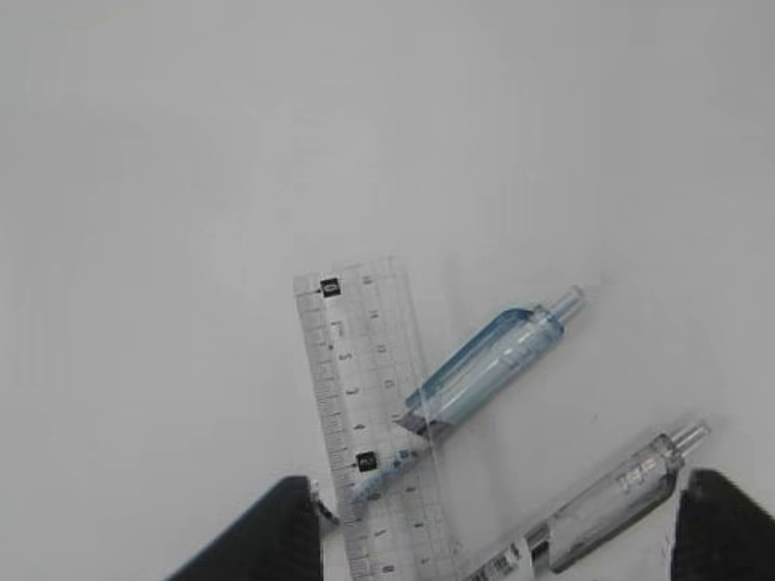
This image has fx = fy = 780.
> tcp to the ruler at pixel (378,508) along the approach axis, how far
8.5 centimeters along the approach axis.
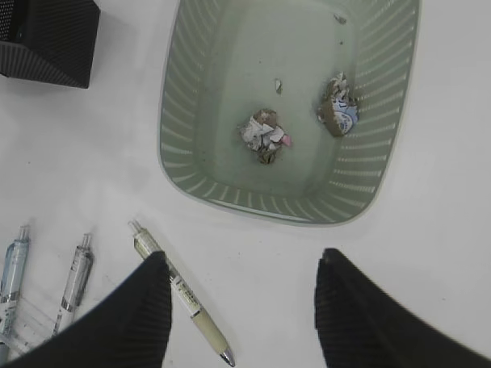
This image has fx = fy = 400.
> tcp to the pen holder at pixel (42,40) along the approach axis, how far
17.3 centimeters along the approach axis.
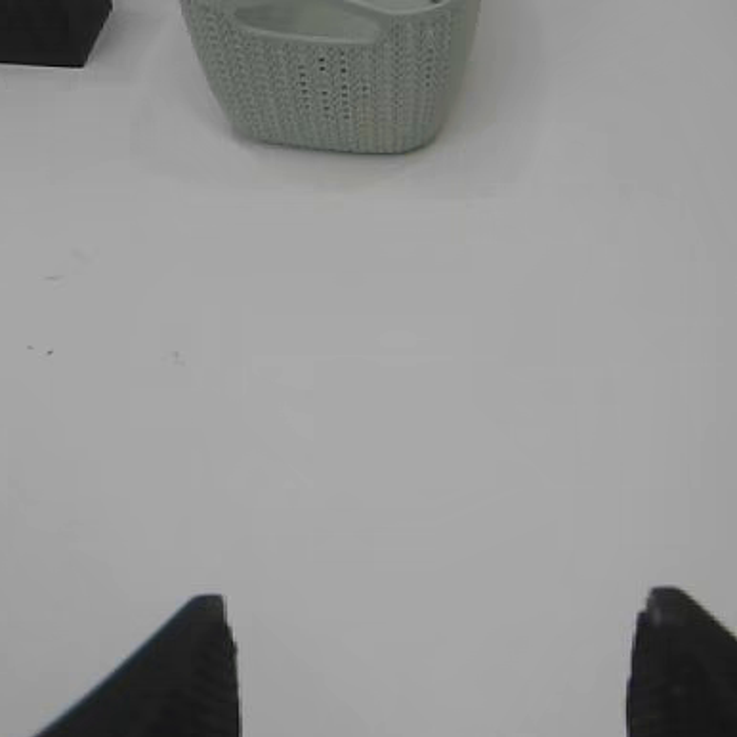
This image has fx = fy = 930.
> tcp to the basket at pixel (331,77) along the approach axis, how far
40.3 centimeters along the approach axis.
